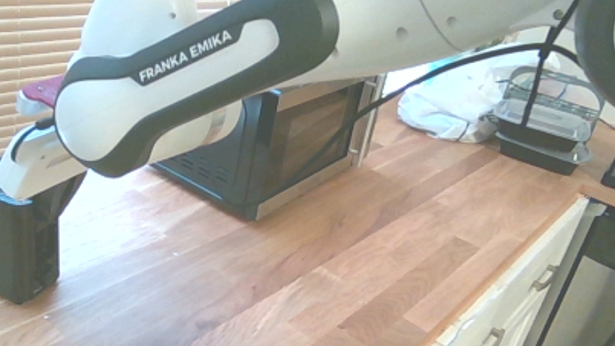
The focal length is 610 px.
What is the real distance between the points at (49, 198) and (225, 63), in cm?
38.6
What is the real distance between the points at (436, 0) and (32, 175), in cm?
41.3
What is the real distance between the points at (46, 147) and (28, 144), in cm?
1.7
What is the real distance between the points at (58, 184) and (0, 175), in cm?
9.0
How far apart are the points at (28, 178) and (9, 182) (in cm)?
2.1
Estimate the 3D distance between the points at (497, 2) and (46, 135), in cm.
42.2
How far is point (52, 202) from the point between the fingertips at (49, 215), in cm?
4.0
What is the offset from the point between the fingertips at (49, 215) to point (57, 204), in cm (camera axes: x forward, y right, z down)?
-3.3, 1.9, -1.5
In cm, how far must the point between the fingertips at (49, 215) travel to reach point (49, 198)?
4.2
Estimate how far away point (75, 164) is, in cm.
66.1
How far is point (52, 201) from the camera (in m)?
0.71
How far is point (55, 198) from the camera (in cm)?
70.6
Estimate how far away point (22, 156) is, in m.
0.59
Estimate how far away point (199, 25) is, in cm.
42.0
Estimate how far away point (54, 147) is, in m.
0.60
